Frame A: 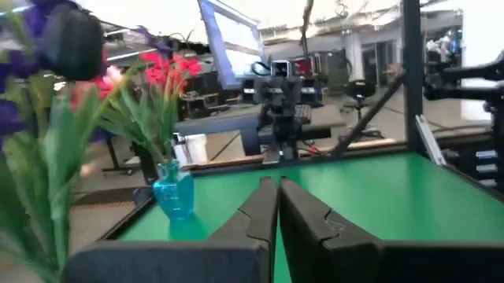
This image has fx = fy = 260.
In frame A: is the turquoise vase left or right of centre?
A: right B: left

B

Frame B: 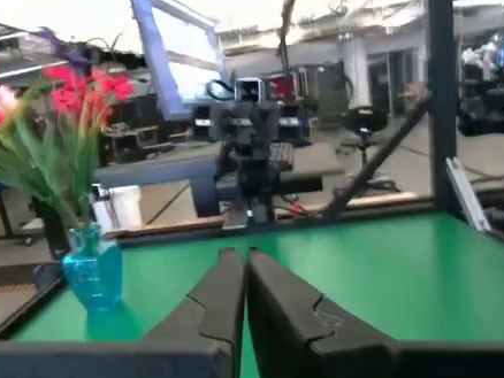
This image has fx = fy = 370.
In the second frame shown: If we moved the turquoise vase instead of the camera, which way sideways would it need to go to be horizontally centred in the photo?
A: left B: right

B

